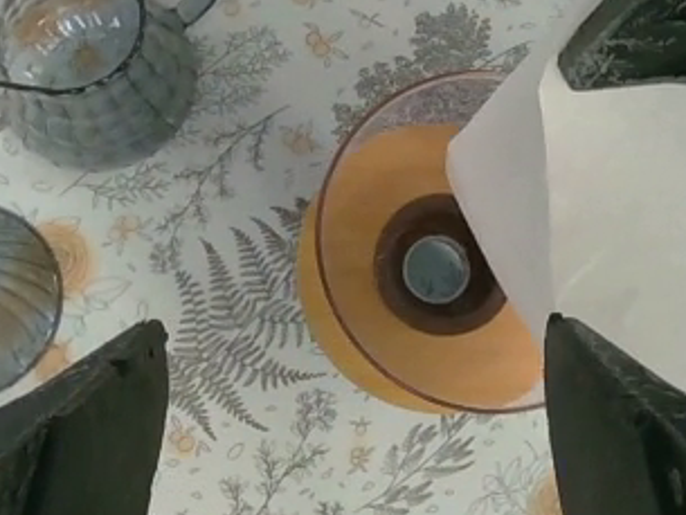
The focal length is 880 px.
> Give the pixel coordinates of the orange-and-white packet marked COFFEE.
not in view
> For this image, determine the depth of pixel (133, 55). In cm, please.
roughly 41.7 cm
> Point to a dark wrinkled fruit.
no dark wrinkled fruit in view
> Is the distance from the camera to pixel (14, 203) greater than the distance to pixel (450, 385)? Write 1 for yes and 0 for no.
1
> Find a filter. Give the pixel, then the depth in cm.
(644, 214), 23.7 cm
